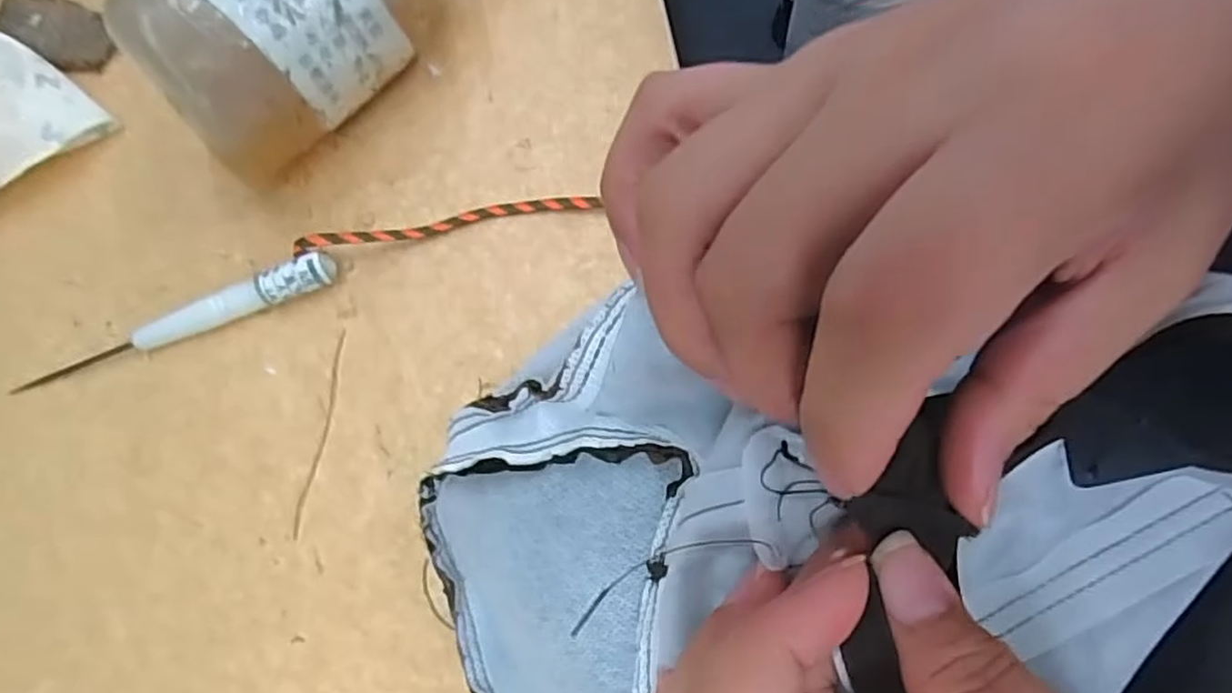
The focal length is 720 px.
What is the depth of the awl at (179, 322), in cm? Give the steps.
Edges: (13, 394), (337, 262)
True span: about 13.4 cm
Span in pixels = sqrt((337 - 13)^2 + (394 - 262)^2) = 350 px
Depth = focal length * true span / span in pixels = 720 * 13.4 / 350 = 27.6 cm
